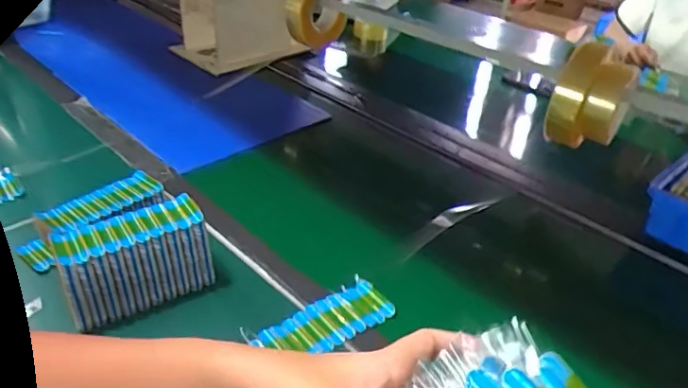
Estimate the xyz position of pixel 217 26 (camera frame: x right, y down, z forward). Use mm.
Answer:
(-304, -404, 1292)

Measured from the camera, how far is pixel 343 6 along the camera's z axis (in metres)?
1.026

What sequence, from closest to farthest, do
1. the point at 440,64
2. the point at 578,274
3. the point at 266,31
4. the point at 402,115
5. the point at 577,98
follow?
the point at 577,98 < the point at 578,274 < the point at 402,115 < the point at 266,31 < the point at 440,64

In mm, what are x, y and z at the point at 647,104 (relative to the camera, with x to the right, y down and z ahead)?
(435, -128, 768)

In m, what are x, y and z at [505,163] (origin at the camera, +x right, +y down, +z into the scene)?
(0.290, -0.055, 0.965)

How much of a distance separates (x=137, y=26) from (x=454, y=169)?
830mm

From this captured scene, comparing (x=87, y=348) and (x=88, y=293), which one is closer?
(x=87, y=348)

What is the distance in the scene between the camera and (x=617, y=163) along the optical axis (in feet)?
5.246

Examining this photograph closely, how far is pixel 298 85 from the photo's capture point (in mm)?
1159

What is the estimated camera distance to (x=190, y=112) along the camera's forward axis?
1.049m

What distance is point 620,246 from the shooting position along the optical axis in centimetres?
86.8

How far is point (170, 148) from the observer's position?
3.636 ft

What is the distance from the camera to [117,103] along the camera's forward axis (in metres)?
1.096

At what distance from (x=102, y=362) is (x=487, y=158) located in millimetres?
774

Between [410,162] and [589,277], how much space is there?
38.2 centimetres

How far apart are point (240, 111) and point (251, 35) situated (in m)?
0.329

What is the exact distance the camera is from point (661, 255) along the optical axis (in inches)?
30.98

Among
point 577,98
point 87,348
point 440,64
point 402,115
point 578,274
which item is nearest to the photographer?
point 87,348

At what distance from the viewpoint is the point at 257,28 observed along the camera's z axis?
1262mm

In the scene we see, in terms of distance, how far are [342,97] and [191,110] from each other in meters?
0.322

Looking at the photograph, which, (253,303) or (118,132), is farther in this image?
(118,132)

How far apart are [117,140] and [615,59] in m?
0.804
